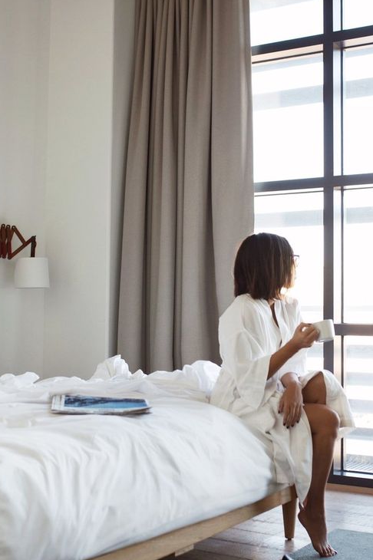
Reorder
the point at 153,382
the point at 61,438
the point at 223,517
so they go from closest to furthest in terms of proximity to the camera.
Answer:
the point at 61,438 < the point at 223,517 < the point at 153,382

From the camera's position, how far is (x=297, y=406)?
2.68 m

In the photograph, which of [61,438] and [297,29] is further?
[297,29]

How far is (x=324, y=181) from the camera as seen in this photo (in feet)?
13.9

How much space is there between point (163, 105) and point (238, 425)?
252cm

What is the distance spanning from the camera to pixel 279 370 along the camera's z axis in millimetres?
2841

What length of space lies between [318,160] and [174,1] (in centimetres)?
127

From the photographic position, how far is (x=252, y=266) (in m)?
2.90

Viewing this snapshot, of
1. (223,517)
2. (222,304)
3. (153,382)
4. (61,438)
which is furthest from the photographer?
(222,304)

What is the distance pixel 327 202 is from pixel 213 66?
1.00 meters

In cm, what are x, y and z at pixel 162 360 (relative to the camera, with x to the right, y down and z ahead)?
(-13, 44, 440)

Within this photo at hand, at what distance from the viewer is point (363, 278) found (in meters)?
4.24

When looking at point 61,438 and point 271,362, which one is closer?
point 61,438

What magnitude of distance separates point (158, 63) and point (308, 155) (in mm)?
1033

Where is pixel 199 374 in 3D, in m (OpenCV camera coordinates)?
(0.05, 0.35, 3.01)

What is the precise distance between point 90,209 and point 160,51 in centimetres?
100

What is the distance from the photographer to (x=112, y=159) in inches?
181

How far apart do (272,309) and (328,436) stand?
1.69ft

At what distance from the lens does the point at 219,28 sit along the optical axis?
175 inches

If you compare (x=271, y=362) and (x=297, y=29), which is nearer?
(x=271, y=362)

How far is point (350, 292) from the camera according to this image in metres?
4.27

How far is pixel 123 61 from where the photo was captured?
470 centimetres

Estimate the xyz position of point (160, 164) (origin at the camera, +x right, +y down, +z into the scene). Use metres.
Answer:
(-0.15, -0.66, 4.58)
